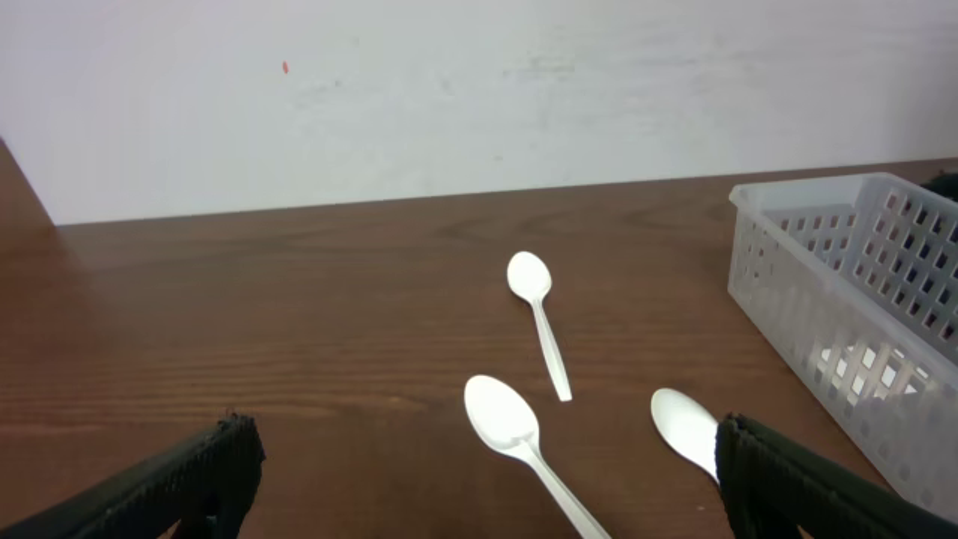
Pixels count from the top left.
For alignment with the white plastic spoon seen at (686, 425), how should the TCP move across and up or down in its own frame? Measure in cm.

You'd move 12.2cm to the right and 13.7cm down.

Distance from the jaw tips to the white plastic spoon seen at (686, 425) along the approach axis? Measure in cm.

Close to 14.7cm.

